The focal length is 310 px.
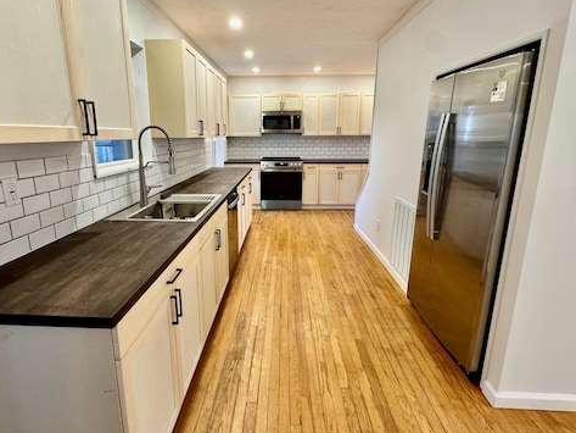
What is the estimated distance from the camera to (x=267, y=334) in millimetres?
2329

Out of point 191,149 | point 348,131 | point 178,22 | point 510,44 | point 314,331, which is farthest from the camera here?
point 348,131

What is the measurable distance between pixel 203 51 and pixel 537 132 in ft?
13.1

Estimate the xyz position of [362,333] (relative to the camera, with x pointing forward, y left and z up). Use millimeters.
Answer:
(2407, -540, -869)

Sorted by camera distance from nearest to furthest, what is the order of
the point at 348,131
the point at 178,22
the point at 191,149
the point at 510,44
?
the point at 510,44
the point at 178,22
the point at 191,149
the point at 348,131

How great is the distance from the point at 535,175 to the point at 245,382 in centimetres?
188

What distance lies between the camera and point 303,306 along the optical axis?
107 inches

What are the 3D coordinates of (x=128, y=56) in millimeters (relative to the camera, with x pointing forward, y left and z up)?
(1642, 908, 905)

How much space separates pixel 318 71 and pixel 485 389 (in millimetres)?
5236

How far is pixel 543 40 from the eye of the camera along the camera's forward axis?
147 centimetres

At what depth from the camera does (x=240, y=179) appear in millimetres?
3578

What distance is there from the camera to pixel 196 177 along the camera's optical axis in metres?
3.83

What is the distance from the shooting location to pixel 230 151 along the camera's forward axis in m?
6.38

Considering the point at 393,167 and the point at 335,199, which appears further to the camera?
the point at 335,199

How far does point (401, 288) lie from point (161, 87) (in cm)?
286

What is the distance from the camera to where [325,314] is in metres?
2.63

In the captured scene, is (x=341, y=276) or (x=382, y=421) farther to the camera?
(x=341, y=276)

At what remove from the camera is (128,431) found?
3.29 feet

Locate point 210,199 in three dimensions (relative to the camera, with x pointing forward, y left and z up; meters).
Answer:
(2.56, 0.67, 0.15)

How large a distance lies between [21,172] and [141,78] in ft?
5.13

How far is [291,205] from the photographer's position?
19.8 ft

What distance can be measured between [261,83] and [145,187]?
14.8 feet

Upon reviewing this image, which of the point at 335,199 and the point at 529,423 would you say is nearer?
the point at 529,423
